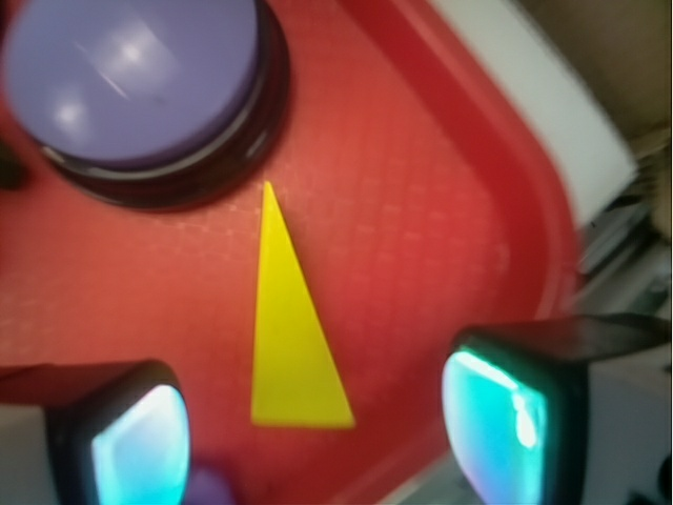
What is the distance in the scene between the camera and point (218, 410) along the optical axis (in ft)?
0.364

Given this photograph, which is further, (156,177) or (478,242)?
(478,242)

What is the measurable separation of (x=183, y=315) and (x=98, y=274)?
3.1 cm

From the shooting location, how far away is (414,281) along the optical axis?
4.57 inches

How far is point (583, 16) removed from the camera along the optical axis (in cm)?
11.7

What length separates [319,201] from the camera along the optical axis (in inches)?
4.52

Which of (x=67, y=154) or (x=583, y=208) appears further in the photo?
(x=583, y=208)

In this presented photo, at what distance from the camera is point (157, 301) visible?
11.1 centimetres

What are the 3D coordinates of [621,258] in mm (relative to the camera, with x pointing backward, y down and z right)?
(-120, 0, 112)

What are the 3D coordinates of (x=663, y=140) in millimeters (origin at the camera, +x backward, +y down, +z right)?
(-122, -47, 138)

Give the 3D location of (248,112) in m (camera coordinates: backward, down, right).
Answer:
(-0.090, -0.038, -0.019)

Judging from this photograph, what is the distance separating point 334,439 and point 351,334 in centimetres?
3.6

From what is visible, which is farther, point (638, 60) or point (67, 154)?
point (638, 60)

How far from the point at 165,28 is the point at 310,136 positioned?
5.2 cm

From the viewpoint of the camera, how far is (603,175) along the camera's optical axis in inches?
4.85

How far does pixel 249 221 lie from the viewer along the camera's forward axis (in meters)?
0.113

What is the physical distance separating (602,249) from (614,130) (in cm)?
5.2

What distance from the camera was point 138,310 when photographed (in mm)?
111

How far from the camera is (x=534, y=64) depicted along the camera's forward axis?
0.403ft

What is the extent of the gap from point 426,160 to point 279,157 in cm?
5.0

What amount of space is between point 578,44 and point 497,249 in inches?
3.53
